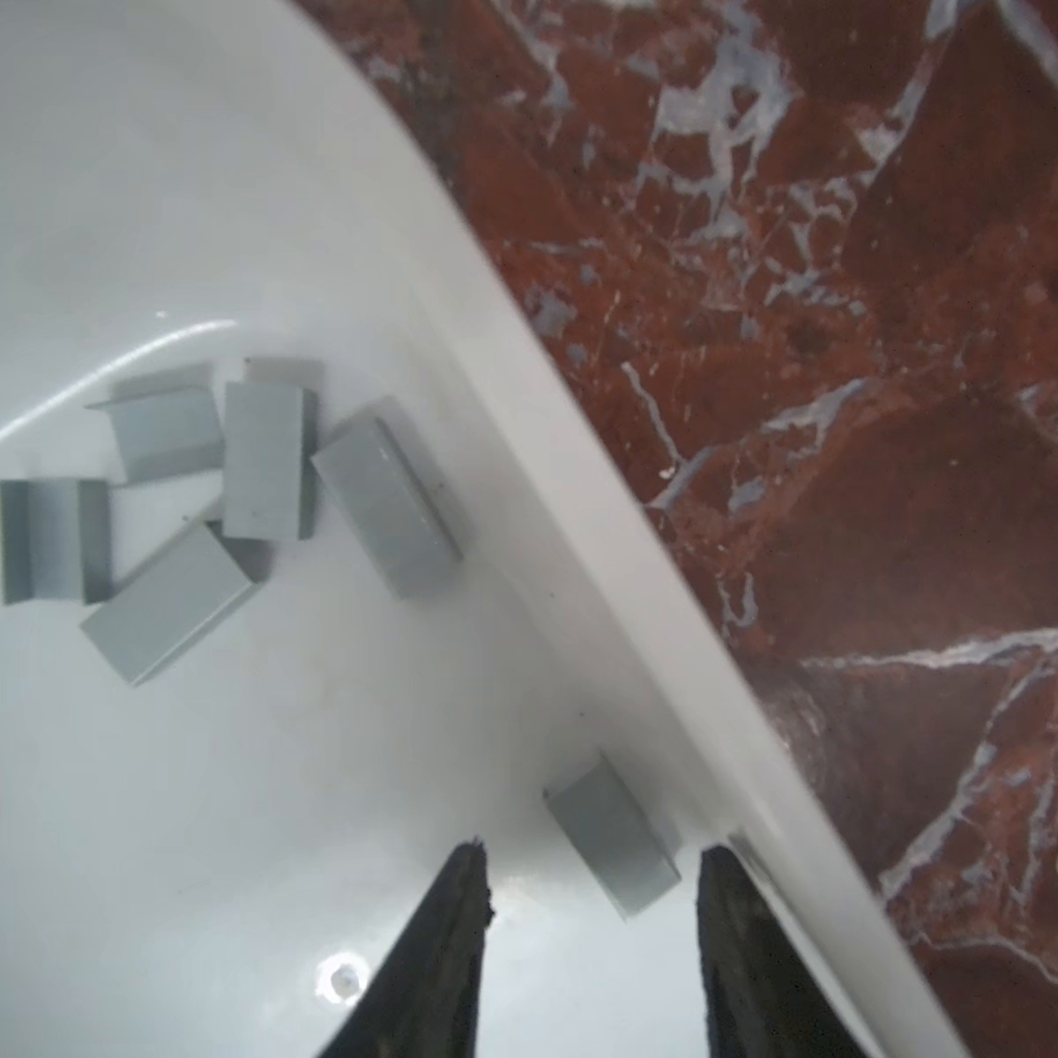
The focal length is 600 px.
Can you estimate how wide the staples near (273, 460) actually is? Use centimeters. 1.4
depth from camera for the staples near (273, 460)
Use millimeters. 98
